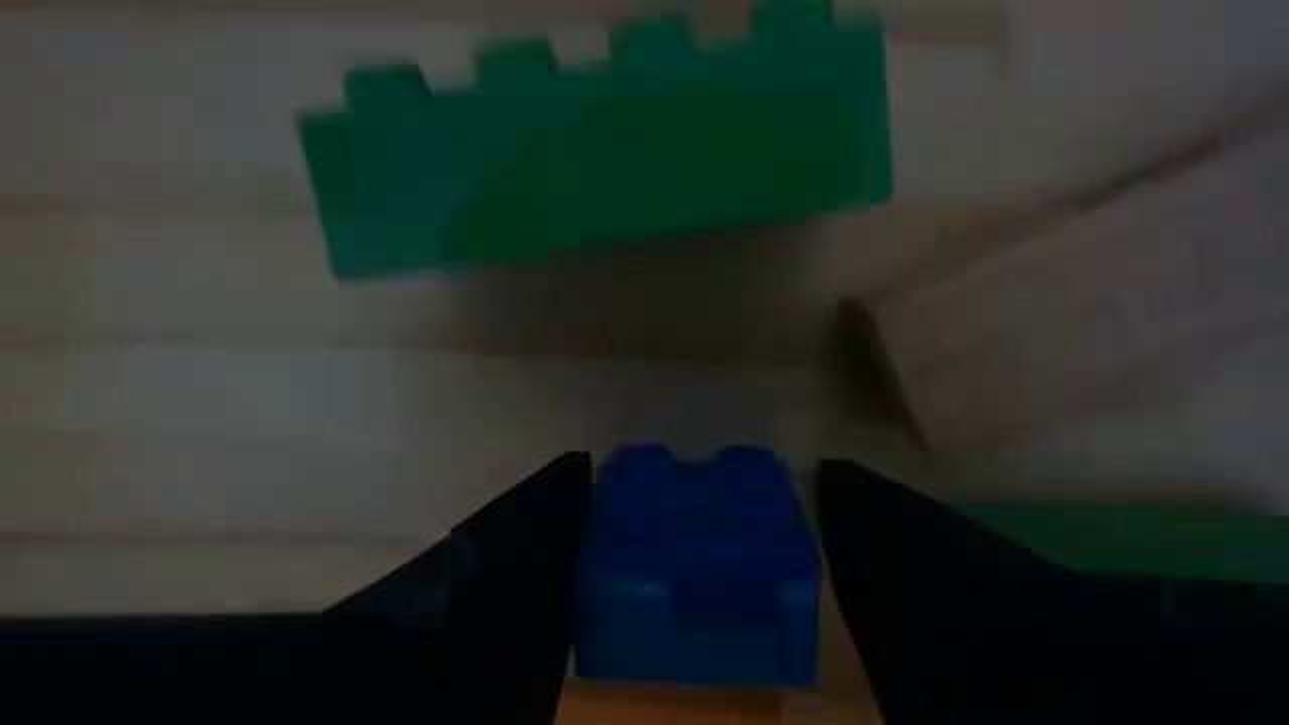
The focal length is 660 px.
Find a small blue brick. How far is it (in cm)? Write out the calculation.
Position in the image: (693, 554)
Endpoints: (579, 561), (821, 570)
Size in pixels = √((821 − 579)² + (570 − 561)²) = 242 px
Physical size ≈ 2.9 cm
Distance = focal length × physical size ÷ size in pixels = 660 × 2.9 ÷ 242 = 7.9 cm
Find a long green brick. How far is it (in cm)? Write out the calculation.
Position in the image: (601, 156)
Endpoints: (310, 181), (887, 93)
Size in pixels = √((887 − 310)² + (181 − 93)²) = 584 px
Physical size ≈ 6.4 cm
Distance = focal length × physical size ÷ size in pixels = 660 × 6.4 ÷ 584 = 7.2 cm
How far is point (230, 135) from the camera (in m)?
0.10
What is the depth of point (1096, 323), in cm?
9.2
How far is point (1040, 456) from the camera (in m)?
0.11
